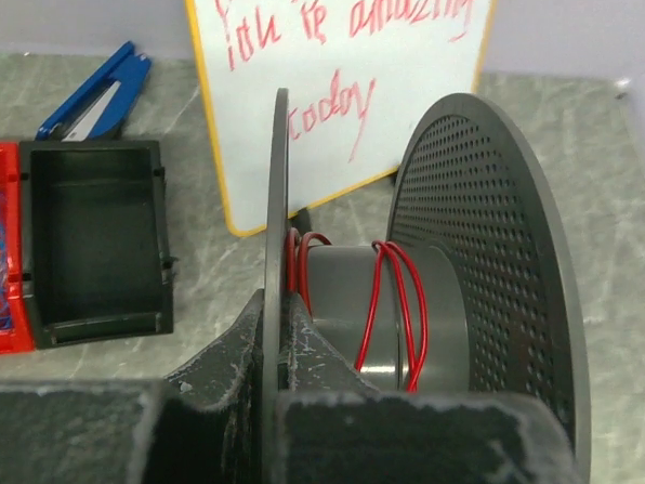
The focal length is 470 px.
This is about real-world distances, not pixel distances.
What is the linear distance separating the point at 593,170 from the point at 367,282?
713 millimetres

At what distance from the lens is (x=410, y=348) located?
15.4 cm

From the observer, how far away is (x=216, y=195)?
52.9 cm

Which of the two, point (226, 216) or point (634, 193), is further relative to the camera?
point (634, 193)

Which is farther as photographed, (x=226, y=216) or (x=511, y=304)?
(x=226, y=216)

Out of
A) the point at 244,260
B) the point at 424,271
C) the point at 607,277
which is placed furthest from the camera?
the point at 607,277

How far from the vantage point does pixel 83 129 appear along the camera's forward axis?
474 millimetres

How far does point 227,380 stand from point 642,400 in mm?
750

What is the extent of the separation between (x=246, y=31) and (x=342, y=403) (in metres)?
0.386

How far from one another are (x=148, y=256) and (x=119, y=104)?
0.167m

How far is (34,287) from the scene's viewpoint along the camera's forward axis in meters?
0.375

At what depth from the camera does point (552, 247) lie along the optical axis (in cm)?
11.4

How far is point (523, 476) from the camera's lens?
1.22 inches

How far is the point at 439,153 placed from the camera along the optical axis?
0.188m

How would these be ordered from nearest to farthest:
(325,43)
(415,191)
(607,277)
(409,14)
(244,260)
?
(415,191) → (325,43) → (409,14) → (244,260) → (607,277)

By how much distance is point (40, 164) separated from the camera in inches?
16.66

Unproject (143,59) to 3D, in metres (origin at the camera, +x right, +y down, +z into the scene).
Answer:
(-0.203, -0.207, 0.517)

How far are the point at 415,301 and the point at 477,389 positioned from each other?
34mm

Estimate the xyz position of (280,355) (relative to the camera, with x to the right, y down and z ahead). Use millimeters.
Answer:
(-8, 22, 92)

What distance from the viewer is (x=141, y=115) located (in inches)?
20.66

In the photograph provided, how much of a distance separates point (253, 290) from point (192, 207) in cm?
11.6

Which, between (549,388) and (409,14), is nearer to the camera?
(549,388)

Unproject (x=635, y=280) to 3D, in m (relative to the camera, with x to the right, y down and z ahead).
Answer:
(0.461, 0.057, 0.704)
